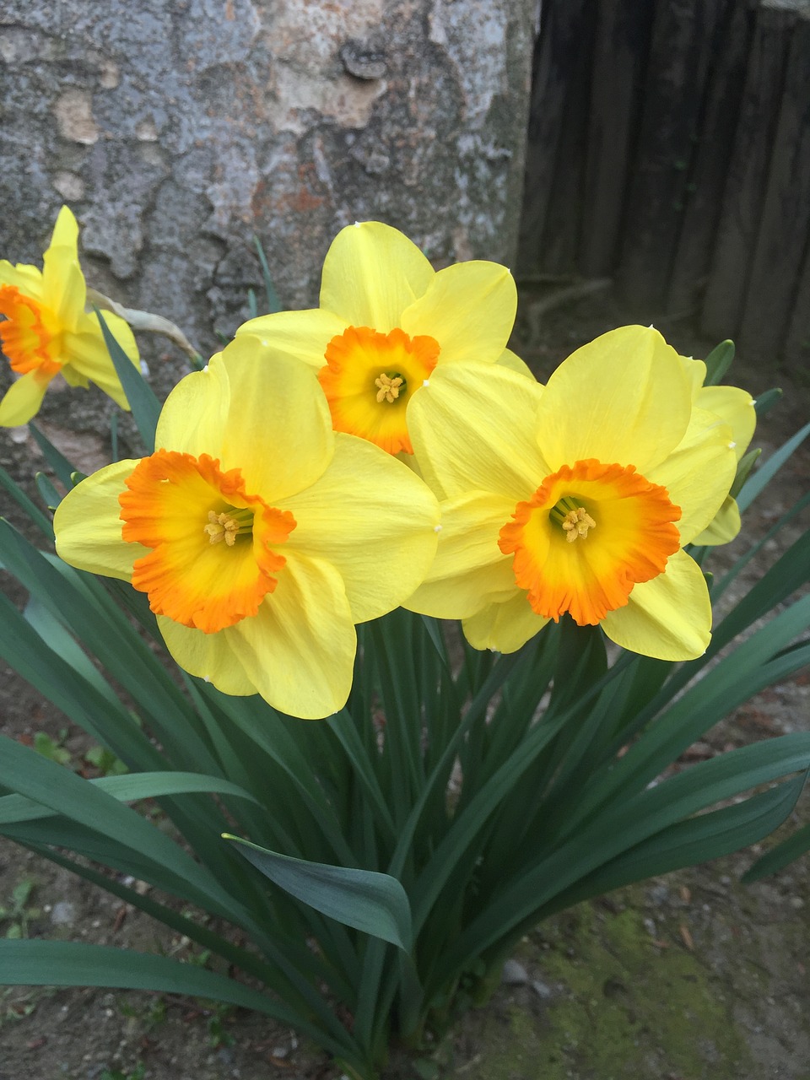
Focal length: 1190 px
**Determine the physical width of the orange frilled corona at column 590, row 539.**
4.2cm

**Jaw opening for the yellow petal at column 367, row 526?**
3.7cm

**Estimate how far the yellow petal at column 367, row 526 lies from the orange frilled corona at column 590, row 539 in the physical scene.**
6.0cm

